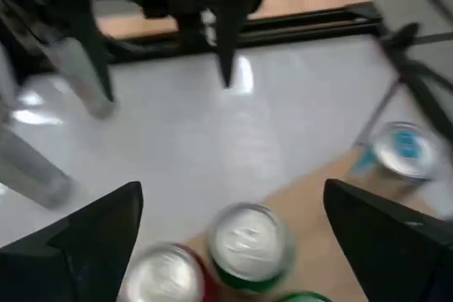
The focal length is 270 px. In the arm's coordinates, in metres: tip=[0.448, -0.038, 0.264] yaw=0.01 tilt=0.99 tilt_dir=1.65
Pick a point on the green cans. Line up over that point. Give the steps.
Green cans: at (247, 244)
Spot straight below the gripper: (239, 261)
Gap right in the image ≈ 0.006 m
Gap up in the image ≈ 0.012 m
Image right, in the arm's axes = (cos(yaw), sin(yaw)) = (cos(0.01), sin(0.01)) = (1.000, 0.010)
Image up, in the arm's axes = (-sin(yaw), cos(yaw)) = (-0.010, 1.000)
Move = gap right × image right + gap up × image up = 0.006 × (1.000, 0.010) + 0.012 × (-0.010, 1.000) = (0.006, 0.012) m
Goal = tip + move = (0.448, -0.038) + (0.006, 0.012) = (0.454, -0.026) m
Length of the move = √(0.006² + 0.012²) = 0.013 m
Lined up already (within 0.02 m)? 0.013 < 0.02, so yes
